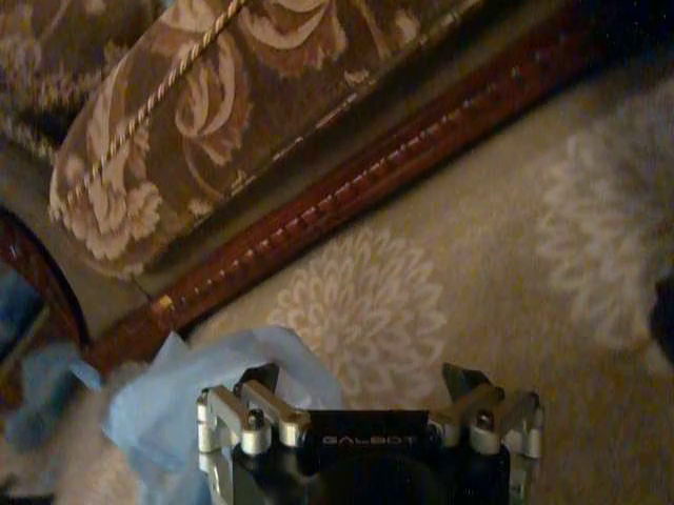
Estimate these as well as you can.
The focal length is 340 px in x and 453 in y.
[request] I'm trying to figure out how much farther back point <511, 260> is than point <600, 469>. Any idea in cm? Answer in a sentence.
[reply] From the viewpoint, point <511, 260> is farther than point <600, 469> by approximately 18.5 cm.
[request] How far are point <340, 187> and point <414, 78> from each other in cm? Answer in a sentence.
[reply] The distance separating point <340, 187> and point <414, 78> is roughly 20.1 cm.
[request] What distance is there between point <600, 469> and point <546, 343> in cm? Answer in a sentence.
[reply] From point <600, 469> to point <546, 343> it is 12.9 cm.
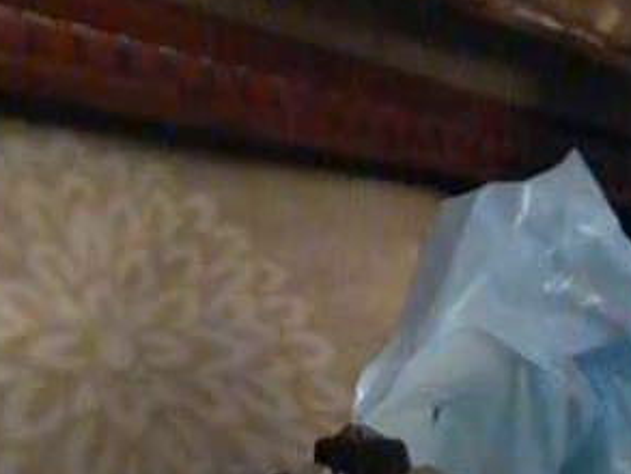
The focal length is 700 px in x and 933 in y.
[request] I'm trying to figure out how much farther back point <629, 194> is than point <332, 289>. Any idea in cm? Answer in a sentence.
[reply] From the viewpoint, point <629, 194> is farther than point <332, 289> by approximately 40.4 cm.
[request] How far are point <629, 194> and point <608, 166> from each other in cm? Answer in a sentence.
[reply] The distance separating point <629, 194> and point <608, 166> is roughly 10.5 cm.
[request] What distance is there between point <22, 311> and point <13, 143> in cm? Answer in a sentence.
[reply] From point <22, 311> to point <13, 143> it is 16.6 cm.
